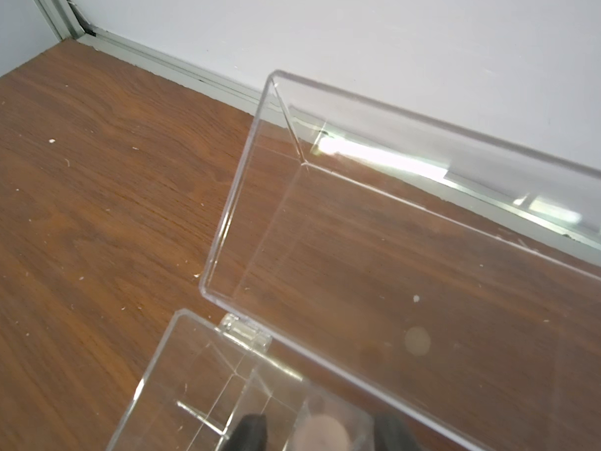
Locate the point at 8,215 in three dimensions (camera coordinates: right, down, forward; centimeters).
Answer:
(-27.5, -0.8, 31.6)

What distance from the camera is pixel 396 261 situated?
279 millimetres

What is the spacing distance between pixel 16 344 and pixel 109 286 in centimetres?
7.1

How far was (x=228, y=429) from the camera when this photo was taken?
209 millimetres

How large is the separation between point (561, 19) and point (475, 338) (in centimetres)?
19.6

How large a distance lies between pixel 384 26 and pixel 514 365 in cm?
25.1

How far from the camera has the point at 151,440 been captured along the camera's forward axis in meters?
0.207

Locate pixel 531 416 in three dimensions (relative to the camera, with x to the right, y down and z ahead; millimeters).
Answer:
(148, 115, 207)

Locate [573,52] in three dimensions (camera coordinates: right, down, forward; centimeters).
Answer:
(16.9, -9.9, 20.7)

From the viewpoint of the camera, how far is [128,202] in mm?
324

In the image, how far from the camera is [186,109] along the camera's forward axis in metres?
0.405

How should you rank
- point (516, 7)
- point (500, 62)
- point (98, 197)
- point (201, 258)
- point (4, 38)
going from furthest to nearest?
point (4, 38) > point (98, 197) > point (201, 258) > point (500, 62) > point (516, 7)

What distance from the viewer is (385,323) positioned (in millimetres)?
246

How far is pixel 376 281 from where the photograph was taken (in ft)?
0.881

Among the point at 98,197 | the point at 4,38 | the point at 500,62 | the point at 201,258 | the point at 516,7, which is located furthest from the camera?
the point at 4,38

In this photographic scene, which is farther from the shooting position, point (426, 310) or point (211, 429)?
point (426, 310)

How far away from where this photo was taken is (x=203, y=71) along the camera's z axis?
41.8 cm

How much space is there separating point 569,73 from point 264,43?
255mm

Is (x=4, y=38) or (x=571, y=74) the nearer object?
(x=571, y=74)

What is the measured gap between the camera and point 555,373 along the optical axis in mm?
221

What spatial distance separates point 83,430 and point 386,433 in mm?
220

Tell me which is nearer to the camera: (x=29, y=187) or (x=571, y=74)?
(x=571, y=74)

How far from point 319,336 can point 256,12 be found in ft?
0.920
